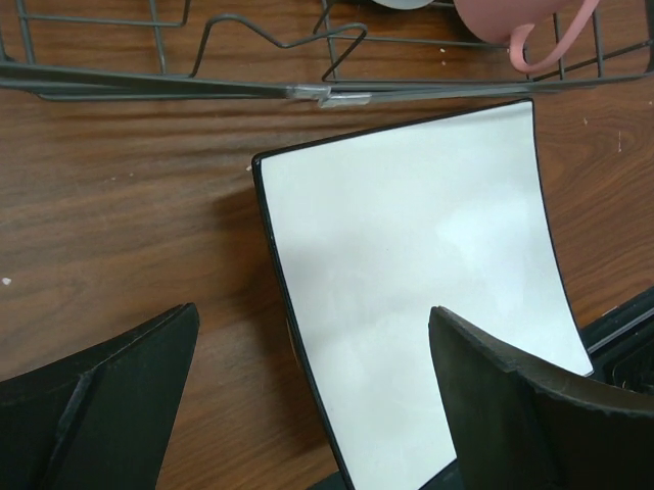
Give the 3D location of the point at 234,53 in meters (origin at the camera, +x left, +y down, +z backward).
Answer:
(0.066, -0.130, -0.264)

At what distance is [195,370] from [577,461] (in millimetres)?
231

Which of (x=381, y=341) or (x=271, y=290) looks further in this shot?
(x=271, y=290)

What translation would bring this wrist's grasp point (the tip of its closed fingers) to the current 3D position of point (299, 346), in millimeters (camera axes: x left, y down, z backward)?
(10, 27, -62)

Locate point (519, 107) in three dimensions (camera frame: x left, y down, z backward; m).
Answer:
(-0.130, -0.098, -0.276)

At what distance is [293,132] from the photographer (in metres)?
0.28

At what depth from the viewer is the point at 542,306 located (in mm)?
290

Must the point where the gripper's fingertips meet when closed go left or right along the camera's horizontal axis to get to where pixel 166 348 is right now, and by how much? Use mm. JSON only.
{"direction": "left", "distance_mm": 42}

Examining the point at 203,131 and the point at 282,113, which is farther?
the point at 282,113

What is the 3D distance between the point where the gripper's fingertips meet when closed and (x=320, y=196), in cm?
8.1

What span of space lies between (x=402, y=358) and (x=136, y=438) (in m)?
0.17

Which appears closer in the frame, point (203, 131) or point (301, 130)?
point (203, 131)

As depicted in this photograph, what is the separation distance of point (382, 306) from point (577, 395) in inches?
6.40

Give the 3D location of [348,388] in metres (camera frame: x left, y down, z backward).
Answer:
(-0.009, 0.078, -0.222)

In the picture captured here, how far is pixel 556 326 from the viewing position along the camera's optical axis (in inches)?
11.57

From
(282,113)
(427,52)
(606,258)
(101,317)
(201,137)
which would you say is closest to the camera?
(101,317)

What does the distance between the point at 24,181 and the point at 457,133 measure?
10.03 inches

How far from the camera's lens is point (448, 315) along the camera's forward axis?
0.13 metres

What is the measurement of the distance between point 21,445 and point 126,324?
0.19 meters

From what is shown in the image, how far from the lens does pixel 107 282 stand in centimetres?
23.1

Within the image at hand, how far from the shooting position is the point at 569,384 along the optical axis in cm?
7.8

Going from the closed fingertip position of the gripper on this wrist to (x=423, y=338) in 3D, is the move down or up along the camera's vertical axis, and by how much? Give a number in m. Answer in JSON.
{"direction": "down", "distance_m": 0.031}

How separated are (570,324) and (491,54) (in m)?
0.25

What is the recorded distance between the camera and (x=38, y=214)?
0.712 ft

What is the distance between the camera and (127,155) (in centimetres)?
23.6

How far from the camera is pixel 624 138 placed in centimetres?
44.7

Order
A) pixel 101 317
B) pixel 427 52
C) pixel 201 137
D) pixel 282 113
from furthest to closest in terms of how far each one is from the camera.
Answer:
pixel 427 52 > pixel 282 113 > pixel 201 137 > pixel 101 317
